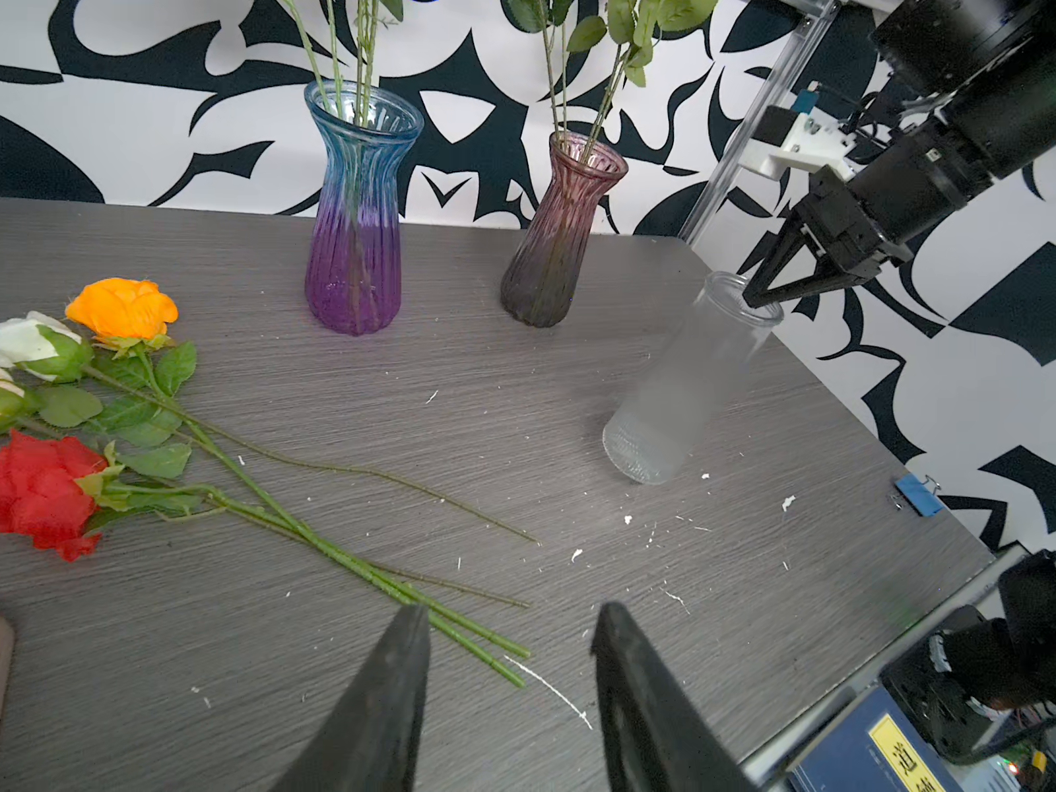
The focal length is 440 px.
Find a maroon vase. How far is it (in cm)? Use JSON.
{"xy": [538, 284], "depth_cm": 58.4}
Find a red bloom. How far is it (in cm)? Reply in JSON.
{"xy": [32, 501], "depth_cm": 27.3}
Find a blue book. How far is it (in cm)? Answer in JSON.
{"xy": [872, 754], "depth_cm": 35.7}
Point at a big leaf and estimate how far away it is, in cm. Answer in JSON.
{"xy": [177, 364], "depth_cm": 40.2}
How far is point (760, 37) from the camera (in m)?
0.781
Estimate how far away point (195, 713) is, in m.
0.270
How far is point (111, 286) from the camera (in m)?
0.396
